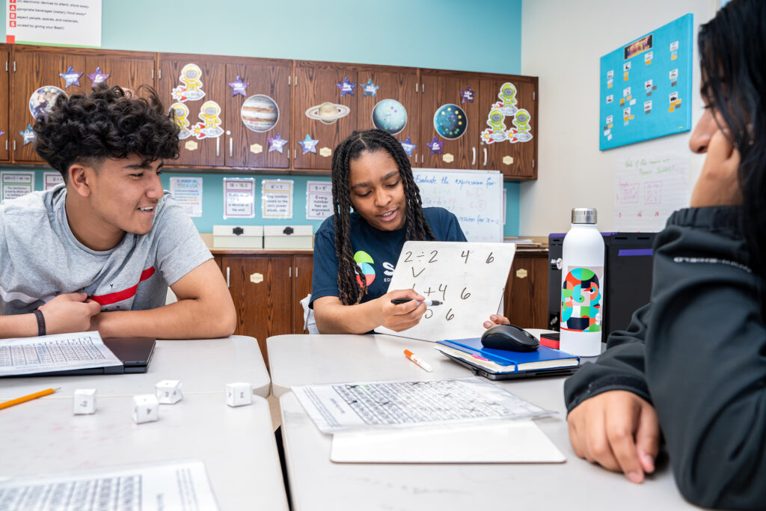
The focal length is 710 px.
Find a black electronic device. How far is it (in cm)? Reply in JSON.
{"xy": [509, 339], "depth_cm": 111.6}
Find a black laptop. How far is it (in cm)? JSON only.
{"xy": [123, 351], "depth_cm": 116.9}
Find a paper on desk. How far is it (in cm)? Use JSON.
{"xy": [409, 404], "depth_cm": 91.1}
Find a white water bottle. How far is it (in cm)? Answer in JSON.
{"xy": [582, 286], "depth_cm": 112.1}
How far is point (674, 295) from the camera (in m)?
0.70
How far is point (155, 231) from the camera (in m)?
1.52
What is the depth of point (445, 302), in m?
1.35
